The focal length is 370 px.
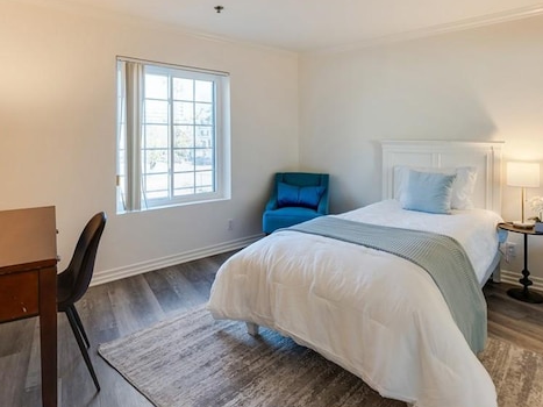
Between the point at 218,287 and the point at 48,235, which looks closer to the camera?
the point at 48,235

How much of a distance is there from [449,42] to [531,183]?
5.33 ft

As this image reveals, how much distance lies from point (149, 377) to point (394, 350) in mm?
1343

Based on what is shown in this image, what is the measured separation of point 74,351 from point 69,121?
193cm

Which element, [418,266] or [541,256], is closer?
[418,266]

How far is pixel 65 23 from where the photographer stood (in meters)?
3.10

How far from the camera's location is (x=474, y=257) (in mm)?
2476

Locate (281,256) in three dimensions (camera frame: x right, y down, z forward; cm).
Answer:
(6, 31, 221)

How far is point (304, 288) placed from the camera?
6.66 ft

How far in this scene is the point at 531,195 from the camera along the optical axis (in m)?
3.29

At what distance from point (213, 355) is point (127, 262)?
5.82ft

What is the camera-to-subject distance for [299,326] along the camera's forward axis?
2050 mm

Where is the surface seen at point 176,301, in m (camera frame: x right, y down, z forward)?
(-0.79, 0.81, 3.11)

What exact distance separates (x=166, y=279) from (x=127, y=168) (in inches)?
45.3

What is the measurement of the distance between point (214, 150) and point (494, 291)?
322 centimetres

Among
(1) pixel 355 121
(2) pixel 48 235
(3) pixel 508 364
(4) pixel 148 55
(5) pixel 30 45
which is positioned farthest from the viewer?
(1) pixel 355 121

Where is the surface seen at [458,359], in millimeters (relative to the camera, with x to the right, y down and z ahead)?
(779, 648, 1541)

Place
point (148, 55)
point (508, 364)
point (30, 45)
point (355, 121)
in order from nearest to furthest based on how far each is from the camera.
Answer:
point (508, 364) < point (30, 45) < point (148, 55) < point (355, 121)

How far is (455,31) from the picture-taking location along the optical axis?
3551 millimetres

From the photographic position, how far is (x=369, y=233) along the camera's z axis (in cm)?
242

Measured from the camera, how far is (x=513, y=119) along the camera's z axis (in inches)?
130

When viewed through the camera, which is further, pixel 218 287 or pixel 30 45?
pixel 30 45

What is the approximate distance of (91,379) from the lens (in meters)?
2.08
